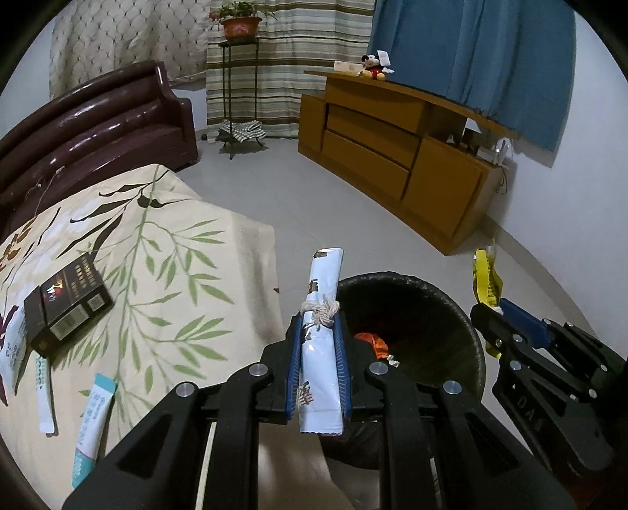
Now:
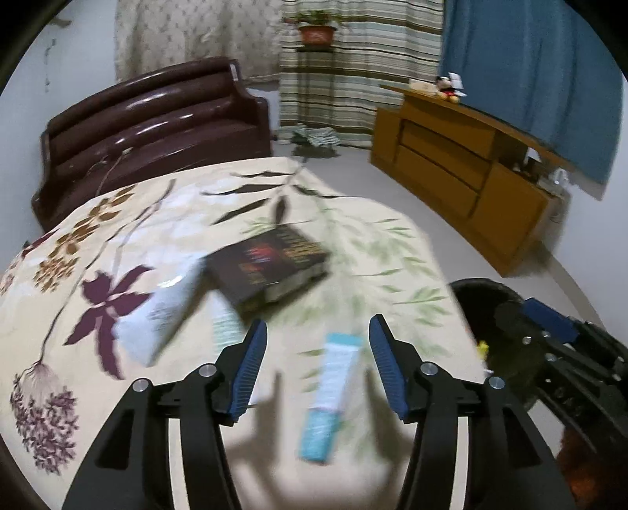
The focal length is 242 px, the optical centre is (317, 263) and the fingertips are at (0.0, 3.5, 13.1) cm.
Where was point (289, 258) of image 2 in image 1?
[72, 293]
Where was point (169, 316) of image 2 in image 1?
[14, 353]
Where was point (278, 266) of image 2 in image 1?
[62, 303]
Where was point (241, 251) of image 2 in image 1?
[47, 288]
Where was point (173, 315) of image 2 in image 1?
[16, 353]
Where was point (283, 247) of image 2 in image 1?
[73, 280]
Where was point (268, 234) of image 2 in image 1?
[70, 266]
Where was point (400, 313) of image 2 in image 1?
[161, 355]
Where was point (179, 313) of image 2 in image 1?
[20, 350]
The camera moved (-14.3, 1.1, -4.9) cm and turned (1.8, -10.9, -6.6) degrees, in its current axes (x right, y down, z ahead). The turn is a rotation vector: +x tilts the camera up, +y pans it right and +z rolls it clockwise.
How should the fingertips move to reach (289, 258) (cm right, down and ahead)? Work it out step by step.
In image 1: (72, 293)
Lens distortion: too large to triangulate
Estimated depth ≈ 18.8 cm
Right of the camera = (x - centre x) · depth / focal length = (289 - 317) · 18.8 / 242 = -2.2 cm
Down from the camera = (y - centre y) · depth / focal length = (258 - 263) · 18.8 / 242 = -0.4 cm
Offset = (right, down, depth) - fingertips = (-2.2, -0.4, 18.8) - (0.0, 3.5, 13.1) = (-2.2, -3.9, 5.7) cm
Would closing now pinch that exact spot? no
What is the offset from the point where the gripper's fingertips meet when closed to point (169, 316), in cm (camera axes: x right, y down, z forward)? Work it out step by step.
In image 1: (14, 353)
Lens distortion: too large to triangulate
Estimated depth ≈ 15.3 cm
Right of the camera ≈ -11.1 cm
Down from the camera ≈ 4.0 cm
Offset = (right, down, depth) - fingertips = (-11.1, 4.0, 15.3) - (0.0, 3.5, 13.1) = (-11.1, 0.5, 2.2) cm
Would closing now pinch that exact spot? no
